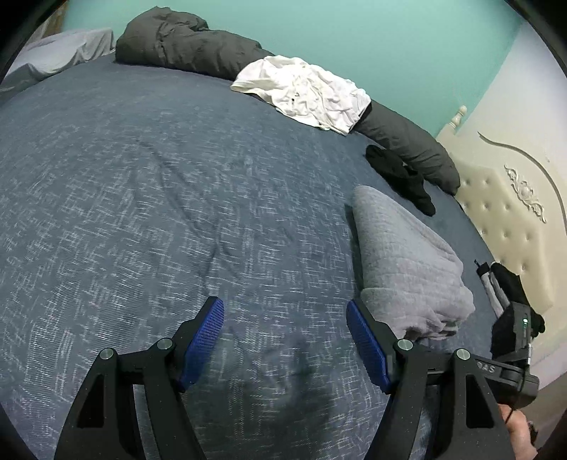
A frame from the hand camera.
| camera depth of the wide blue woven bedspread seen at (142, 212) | 17.6 cm. |
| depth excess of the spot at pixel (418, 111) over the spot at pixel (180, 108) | 66.7 cm. |
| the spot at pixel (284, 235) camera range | 24.9 cm. |
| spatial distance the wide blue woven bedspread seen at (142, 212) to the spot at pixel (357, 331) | 20.3 cm. |
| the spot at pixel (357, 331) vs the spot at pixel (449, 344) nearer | The spot at pixel (357, 331). |
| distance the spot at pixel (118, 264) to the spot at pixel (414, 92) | 150.7 cm. |
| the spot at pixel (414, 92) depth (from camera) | 90.8 cm. |
